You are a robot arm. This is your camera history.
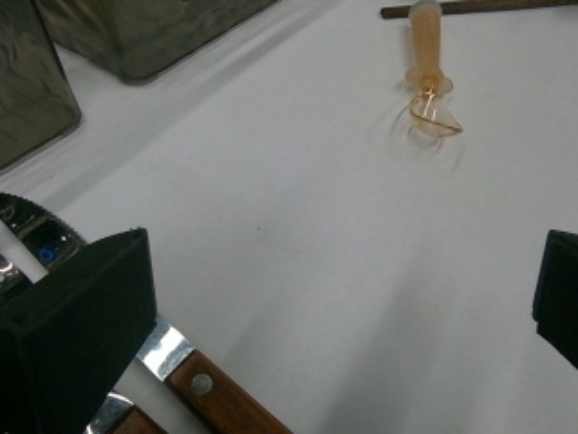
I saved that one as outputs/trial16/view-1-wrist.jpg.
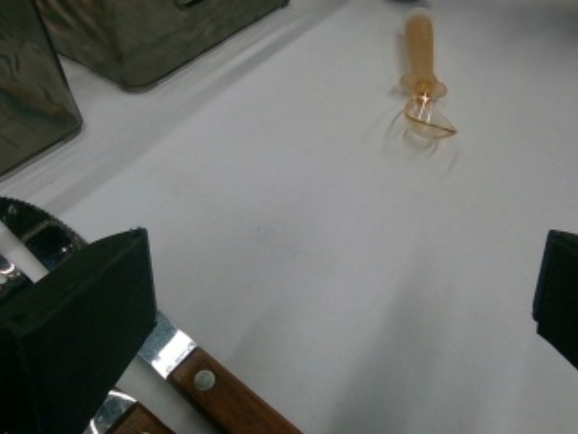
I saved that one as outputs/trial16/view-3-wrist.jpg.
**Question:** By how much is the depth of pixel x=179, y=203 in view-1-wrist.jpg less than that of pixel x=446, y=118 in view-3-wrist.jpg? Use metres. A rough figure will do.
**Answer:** 0.05

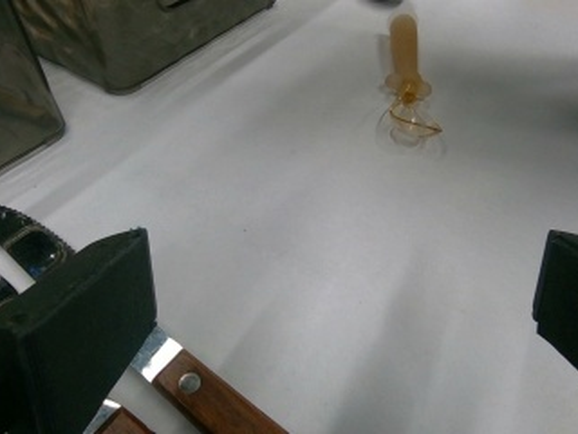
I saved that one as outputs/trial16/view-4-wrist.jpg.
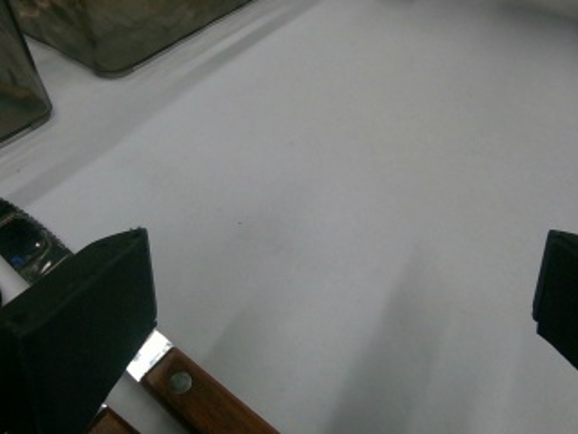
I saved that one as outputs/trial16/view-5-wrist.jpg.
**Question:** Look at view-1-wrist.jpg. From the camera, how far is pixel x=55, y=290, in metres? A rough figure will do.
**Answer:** 0.07

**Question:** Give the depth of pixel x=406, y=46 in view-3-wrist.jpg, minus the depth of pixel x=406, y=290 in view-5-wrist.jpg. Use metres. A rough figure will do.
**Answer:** 0.10

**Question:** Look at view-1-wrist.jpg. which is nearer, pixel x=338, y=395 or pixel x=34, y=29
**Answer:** pixel x=338, y=395

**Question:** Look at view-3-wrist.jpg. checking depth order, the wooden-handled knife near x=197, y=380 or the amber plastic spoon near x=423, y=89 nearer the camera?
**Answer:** wooden-handled knife

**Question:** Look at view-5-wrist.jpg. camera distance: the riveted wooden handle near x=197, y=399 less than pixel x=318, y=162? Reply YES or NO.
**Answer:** YES

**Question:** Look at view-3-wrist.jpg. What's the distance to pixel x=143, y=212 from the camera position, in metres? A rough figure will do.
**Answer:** 0.16

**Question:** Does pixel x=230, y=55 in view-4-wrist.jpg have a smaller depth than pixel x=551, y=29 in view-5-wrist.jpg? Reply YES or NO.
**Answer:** YES

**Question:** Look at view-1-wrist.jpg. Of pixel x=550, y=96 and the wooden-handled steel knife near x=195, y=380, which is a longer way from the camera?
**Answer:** pixel x=550, y=96

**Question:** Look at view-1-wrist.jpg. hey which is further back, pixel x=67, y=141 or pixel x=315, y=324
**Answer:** pixel x=67, y=141

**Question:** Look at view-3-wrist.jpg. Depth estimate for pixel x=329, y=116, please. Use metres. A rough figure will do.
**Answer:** 0.21

